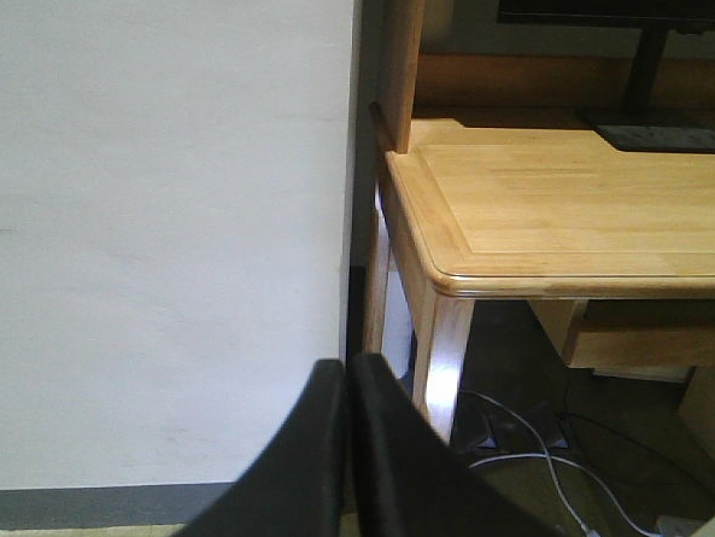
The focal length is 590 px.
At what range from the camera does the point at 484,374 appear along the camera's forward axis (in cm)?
154.5

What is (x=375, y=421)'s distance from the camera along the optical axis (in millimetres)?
88

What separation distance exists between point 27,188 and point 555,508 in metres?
1.101

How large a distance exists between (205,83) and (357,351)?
2.057 feet

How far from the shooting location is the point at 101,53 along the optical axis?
67.0cm

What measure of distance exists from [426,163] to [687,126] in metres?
0.437

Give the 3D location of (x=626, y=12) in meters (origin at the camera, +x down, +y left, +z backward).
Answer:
(-0.330, -0.346, -0.771)

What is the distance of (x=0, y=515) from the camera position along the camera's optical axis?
1.076 m

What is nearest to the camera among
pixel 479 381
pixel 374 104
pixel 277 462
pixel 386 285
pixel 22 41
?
pixel 277 462

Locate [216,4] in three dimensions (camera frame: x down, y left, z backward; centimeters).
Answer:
(-29.3, 15.6, -65.4)

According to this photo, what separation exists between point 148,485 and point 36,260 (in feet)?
1.572

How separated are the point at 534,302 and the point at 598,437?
88.0cm

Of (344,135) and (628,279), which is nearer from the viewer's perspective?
(628,279)

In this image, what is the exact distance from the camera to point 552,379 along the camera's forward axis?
1.541m

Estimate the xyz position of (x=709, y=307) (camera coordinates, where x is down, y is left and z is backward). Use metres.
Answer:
(0.037, -0.343, -0.595)

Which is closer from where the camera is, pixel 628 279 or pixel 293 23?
pixel 628 279

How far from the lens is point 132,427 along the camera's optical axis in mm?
989

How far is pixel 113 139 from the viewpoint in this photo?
725 millimetres

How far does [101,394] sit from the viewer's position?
943 mm

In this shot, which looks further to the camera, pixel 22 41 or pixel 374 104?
pixel 374 104

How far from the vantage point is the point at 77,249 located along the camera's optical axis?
80.2 centimetres

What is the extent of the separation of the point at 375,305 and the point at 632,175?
0.468 metres

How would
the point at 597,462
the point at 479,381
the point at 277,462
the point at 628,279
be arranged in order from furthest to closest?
the point at 479,381
the point at 597,462
the point at 628,279
the point at 277,462
